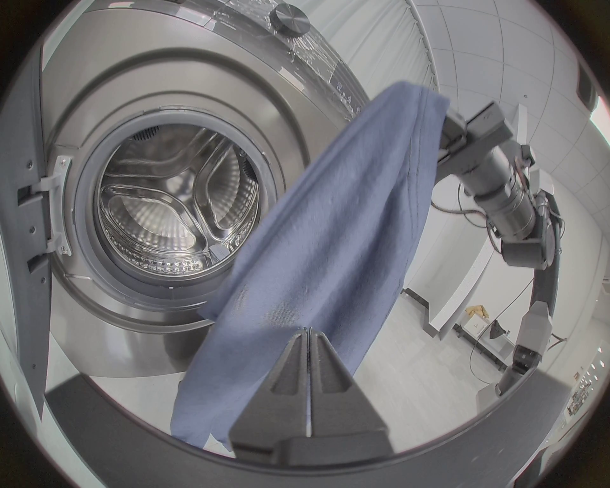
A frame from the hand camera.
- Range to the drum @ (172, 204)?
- 40.1 centimeters
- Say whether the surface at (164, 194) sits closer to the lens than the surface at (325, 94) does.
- No
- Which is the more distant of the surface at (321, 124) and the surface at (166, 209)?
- The surface at (166, 209)
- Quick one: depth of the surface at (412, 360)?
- 85.6 centimeters
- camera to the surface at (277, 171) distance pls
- 25.7 centimeters
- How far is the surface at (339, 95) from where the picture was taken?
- 21.5 centimeters
